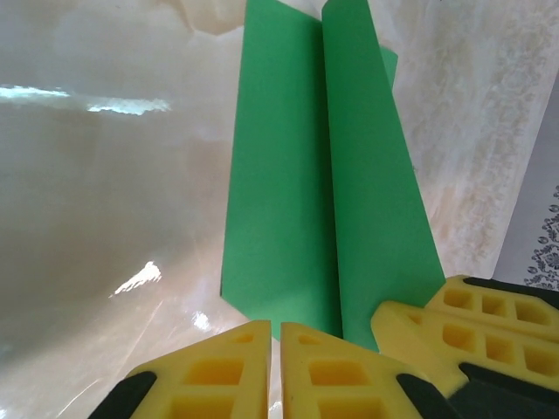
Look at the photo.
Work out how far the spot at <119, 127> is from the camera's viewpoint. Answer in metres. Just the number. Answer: 0.086
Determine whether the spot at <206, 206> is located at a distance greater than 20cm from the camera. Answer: no
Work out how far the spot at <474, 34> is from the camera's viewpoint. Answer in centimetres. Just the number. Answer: 22.9
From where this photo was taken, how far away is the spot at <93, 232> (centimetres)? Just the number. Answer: 8.9
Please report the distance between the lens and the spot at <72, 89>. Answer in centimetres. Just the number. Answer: 7.6
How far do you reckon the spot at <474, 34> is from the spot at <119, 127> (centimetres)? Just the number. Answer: 24.7
